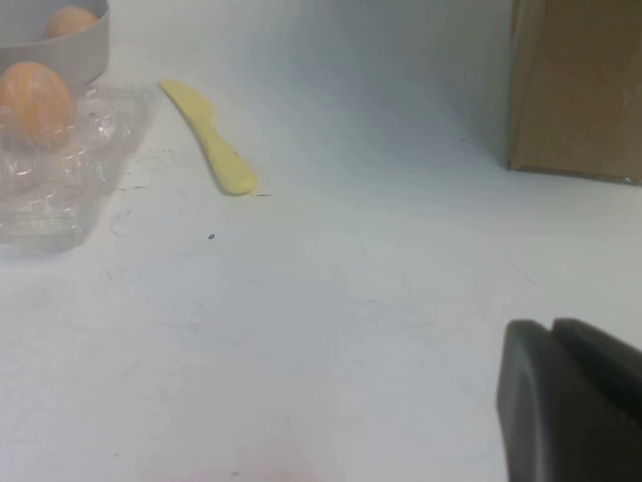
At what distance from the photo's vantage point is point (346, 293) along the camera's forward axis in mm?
304

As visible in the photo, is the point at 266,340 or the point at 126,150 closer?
the point at 266,340

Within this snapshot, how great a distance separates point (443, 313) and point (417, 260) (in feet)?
0.126

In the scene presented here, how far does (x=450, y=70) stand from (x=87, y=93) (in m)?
0.279

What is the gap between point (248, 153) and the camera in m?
0.407

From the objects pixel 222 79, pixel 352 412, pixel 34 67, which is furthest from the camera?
pixel 222 79

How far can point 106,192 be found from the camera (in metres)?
0.378

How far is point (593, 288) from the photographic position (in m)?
0.299

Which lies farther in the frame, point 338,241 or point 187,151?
point 187,151

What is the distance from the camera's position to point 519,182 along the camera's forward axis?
367 mm

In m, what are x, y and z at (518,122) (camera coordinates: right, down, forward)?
(0.118, -0.073, 0.352)

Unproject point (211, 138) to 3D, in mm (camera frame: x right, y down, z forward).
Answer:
(-70, -76, 419)

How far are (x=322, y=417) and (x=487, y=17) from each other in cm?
44.3

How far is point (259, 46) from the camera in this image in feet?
1.762

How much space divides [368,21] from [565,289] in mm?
361

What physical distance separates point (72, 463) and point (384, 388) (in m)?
0.129

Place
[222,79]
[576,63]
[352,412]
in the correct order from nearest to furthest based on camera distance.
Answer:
1. [352,412]
2. [576,63]
3. [222,79]

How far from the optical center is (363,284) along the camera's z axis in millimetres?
308

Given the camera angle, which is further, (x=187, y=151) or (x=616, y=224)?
(x=187, y=151)

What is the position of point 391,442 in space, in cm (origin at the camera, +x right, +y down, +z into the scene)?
(3.1, 7.7, 24.1)

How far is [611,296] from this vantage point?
0.964 feet

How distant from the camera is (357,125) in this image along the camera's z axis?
1.402ft

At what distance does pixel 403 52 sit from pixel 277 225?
244mm
